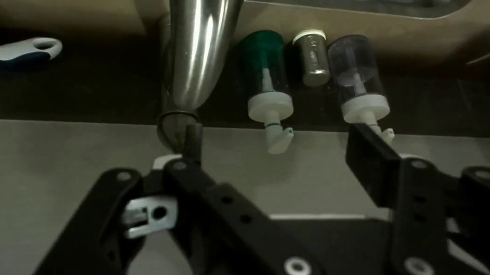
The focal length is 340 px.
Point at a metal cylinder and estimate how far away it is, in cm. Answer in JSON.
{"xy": [308, 41], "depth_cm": 47.8}
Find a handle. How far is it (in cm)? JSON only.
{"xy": [21, 55], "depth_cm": 41.9}
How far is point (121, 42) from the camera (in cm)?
49.0
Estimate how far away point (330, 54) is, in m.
0.509
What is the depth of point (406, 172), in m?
0.116
